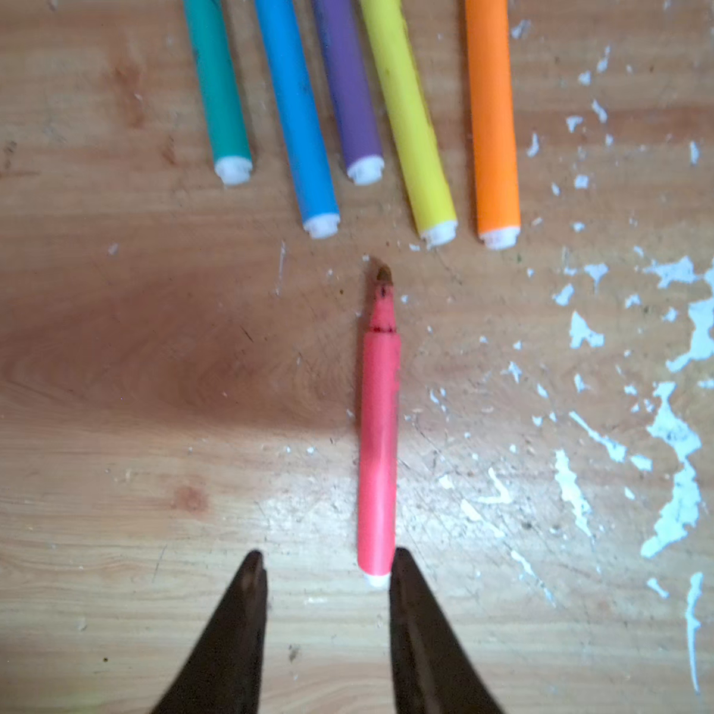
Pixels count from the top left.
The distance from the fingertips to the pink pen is 7.5cm.
